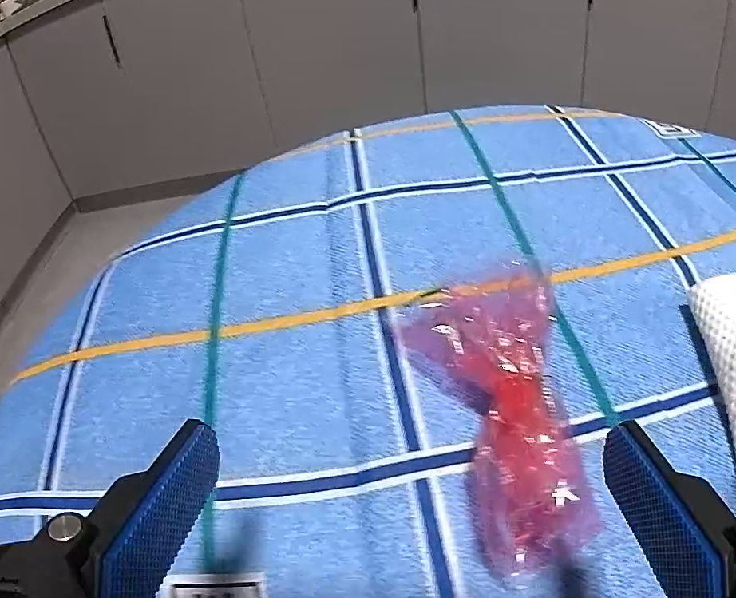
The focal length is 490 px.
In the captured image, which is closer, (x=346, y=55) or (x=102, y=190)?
(x=346, y=55)

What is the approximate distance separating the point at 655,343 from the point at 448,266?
0.106 meters

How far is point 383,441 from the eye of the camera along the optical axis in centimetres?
18.0

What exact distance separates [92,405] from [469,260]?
0.641 ft

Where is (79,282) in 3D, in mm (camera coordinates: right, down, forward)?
(-877, -46, 1310)

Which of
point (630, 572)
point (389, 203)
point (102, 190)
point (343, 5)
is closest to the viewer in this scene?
point (630, 572)

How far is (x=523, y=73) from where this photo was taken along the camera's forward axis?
1.143 metres

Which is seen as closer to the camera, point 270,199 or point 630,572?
point 630,572

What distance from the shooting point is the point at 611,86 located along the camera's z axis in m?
1.128

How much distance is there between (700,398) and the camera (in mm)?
170

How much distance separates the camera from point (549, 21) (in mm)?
1027

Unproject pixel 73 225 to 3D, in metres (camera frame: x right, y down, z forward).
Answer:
(-1.065, -0.256, 1.535)

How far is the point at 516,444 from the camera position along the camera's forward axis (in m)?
0.144

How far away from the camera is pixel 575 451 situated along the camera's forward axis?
139mm

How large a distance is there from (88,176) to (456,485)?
67.54 inches

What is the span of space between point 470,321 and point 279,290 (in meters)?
0.100

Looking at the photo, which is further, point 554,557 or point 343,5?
point 343,5

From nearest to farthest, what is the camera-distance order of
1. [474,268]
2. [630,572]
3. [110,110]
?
[630,572] < [474,268] < [110,110]

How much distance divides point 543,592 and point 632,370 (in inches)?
4.01

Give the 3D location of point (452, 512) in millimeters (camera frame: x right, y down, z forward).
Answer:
(28, 74, 157)

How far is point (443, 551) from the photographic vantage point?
14.8cm

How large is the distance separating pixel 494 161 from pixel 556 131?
6.5 centimetres

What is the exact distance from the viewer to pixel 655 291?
8.28 inches
